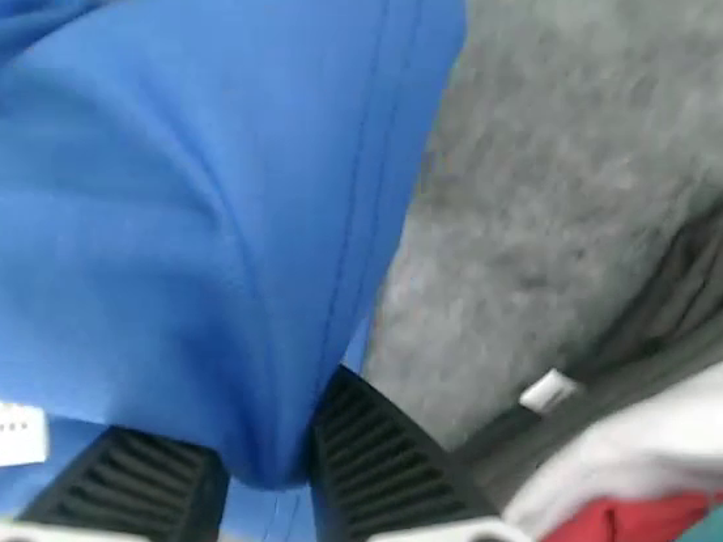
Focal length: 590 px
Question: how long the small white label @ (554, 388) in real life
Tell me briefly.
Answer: Around 1.5 centimetres, longest side.

